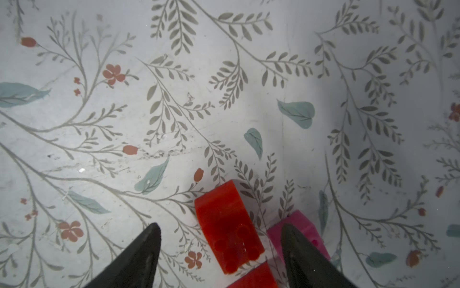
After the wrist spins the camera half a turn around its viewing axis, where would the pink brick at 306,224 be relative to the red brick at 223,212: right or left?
Left
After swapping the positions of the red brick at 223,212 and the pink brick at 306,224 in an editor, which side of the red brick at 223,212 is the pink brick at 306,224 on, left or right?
Left
